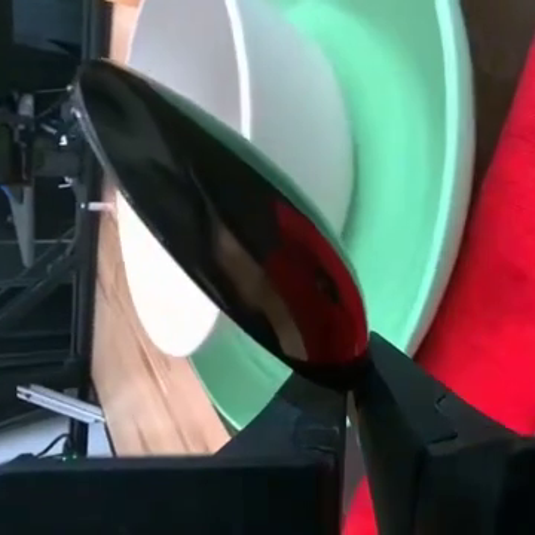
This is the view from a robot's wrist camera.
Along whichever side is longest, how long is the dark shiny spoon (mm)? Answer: 67
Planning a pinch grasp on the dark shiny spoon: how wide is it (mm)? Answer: 22
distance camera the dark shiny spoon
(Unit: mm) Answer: 75
